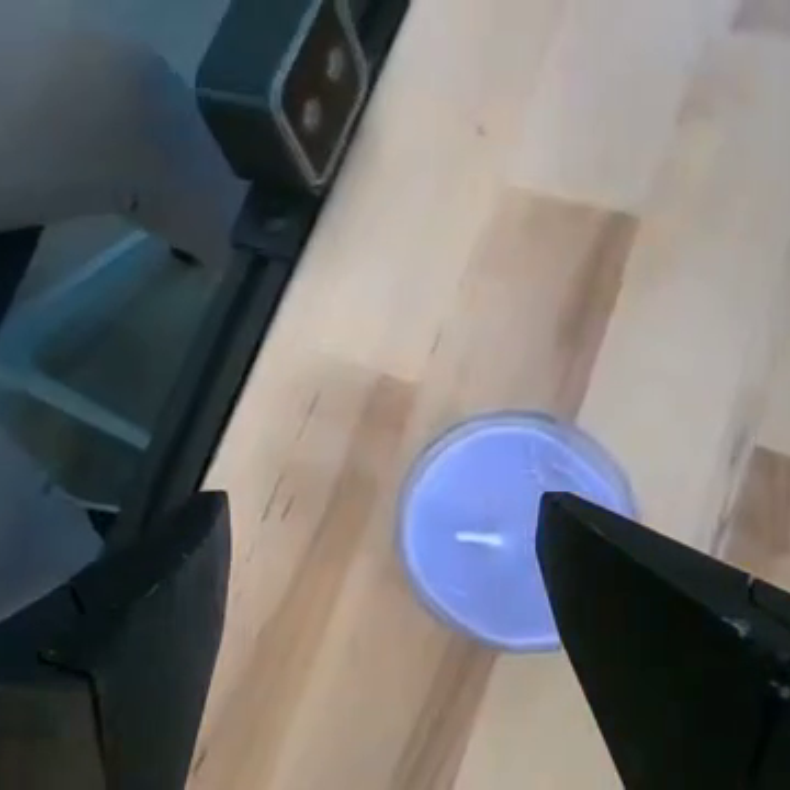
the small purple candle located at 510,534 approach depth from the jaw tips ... 4.2 cm
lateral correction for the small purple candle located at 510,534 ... right
